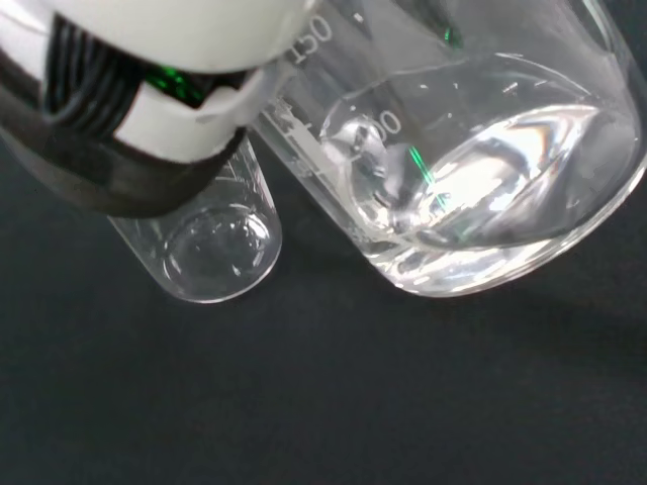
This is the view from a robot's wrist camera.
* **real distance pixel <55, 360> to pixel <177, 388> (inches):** 2.5
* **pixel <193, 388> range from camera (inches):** 10.1
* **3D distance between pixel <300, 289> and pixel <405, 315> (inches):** 1.9
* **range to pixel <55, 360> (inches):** 10.9
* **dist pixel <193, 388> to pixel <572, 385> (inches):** 5.8
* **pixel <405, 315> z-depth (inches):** 10.1
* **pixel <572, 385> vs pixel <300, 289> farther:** pixel <300, 289>
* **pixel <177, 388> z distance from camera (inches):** 10.1
